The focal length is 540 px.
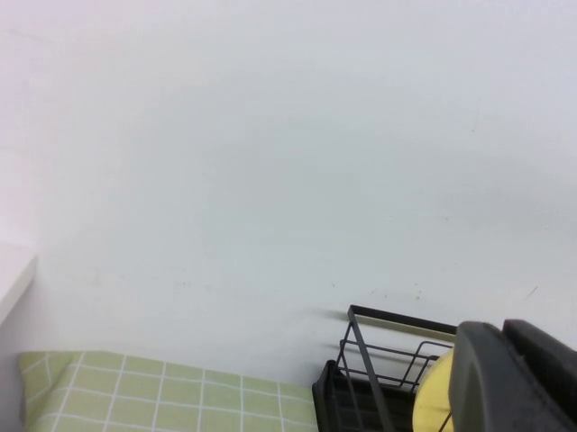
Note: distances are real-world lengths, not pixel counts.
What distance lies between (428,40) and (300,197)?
21.5 cm

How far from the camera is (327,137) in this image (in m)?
0.60

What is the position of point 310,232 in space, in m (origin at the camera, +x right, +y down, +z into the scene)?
(0.031, 0.011, 0.653)

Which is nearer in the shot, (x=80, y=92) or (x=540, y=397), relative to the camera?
(x=540, y=397)

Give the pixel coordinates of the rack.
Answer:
[361, 360]

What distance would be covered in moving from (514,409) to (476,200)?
599mm

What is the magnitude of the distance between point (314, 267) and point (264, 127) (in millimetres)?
189

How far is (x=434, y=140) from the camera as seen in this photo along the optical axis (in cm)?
60.7

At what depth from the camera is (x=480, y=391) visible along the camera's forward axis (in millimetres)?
86

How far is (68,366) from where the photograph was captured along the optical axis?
2.176ft

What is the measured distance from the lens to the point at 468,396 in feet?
0.33

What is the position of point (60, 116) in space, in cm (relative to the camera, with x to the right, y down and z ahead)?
(-23.7, -11.3, 58.1)

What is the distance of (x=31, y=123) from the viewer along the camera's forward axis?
583 mm

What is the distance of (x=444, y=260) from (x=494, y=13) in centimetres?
28.8

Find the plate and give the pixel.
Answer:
(433, 396)

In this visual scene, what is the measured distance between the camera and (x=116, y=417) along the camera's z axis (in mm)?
612

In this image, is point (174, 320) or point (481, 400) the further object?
point (174, 320)

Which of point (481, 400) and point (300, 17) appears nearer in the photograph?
point (481, 400)

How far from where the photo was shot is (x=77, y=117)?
1.909 feet
